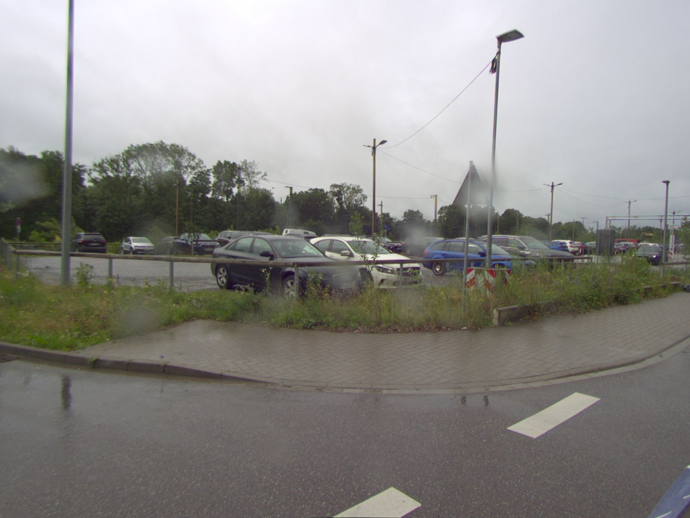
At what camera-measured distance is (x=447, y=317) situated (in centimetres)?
756

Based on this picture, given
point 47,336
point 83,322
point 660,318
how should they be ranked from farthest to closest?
point 660,318 > point 83,322 > point 47,336

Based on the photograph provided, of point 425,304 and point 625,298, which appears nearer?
point 425,304

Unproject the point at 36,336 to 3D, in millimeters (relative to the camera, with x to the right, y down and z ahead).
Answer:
(-4451, 1078, 6309)

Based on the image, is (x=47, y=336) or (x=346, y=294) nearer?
(x=47, y=336)

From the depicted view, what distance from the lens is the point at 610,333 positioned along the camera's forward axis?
7.16 meters

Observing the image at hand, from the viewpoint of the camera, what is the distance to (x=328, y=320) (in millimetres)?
7470

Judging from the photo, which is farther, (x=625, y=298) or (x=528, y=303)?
(x=625, y=298)

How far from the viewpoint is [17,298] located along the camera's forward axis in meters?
7.99

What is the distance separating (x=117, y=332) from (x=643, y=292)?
1308 cm

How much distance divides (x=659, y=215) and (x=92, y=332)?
3508 cm

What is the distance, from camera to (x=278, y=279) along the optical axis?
380 inches

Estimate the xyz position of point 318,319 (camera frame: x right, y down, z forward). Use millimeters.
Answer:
(-466, 1004, 7483)

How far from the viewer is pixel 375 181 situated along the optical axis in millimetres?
31902

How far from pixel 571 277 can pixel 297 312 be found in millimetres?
7946

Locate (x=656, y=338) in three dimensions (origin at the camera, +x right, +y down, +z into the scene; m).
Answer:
(5.16, 1.26, 6.95)

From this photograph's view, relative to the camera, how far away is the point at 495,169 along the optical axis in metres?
10.5

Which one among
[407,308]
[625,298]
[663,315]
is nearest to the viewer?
[407,308]

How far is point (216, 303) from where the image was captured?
8142mm

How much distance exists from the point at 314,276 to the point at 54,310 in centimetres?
456

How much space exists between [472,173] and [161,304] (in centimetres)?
623

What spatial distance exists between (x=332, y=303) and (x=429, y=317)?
5.90 feet

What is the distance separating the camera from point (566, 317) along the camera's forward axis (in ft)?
27.5
